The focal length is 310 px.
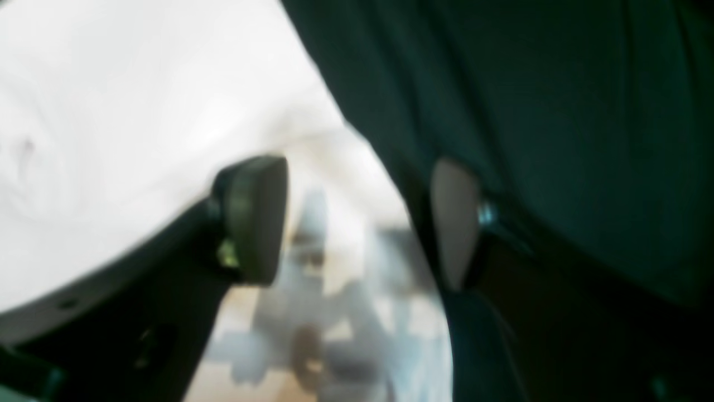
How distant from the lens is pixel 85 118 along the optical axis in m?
0.170

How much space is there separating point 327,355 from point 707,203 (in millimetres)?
231

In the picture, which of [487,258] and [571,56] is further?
[571,56]

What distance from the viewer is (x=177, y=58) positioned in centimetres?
16.8

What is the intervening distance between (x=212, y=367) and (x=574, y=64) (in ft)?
0.861

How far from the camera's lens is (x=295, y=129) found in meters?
0.170

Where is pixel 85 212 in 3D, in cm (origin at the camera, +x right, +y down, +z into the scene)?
(-15.5, 0.6, 17.3)

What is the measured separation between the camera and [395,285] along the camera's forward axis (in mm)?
171

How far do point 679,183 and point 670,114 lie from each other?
40 millimetres

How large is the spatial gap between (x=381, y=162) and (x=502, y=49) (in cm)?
9.0

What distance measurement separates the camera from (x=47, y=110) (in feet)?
0.559

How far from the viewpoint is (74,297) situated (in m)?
0.052

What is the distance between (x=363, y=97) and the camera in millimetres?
168

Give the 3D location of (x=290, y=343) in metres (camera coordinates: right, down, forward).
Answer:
(-0.038, 0.080, 0.171)

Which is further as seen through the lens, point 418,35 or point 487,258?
point 418,35

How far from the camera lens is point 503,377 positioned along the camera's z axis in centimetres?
17.2

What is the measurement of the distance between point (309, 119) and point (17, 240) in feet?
0.603

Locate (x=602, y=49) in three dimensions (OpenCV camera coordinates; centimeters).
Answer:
(13.4, -8.3, 16.6)

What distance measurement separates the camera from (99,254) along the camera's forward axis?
0.173 meters

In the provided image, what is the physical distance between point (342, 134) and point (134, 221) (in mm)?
128

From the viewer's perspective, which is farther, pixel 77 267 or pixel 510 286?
pixel 77 267
